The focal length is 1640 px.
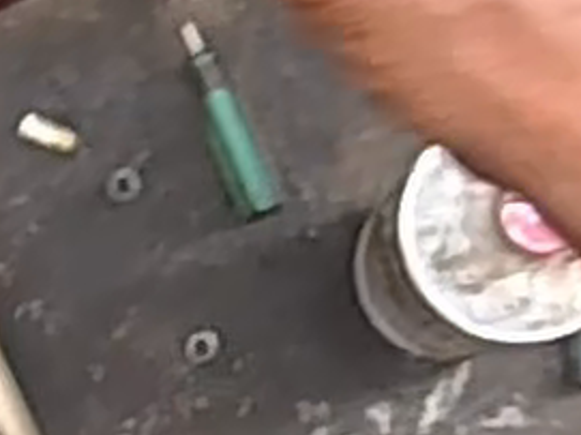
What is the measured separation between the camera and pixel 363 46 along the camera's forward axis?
0.271 m

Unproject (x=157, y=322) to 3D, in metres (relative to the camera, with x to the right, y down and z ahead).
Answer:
(-0.062, 0.049, 0.764)

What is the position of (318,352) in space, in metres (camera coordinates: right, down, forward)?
(0.013, 0.063, 0.765)

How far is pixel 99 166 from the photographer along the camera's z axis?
0.766 metres

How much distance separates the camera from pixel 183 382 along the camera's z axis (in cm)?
76.2

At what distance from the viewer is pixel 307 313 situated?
30.08 inches

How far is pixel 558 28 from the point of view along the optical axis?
262mm

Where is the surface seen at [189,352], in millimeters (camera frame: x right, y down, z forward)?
(-47, 63, 761)

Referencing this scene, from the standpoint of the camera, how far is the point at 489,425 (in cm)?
76.4

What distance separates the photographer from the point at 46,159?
0.763 meters

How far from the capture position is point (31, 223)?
0.764 meters

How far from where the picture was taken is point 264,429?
0.762m
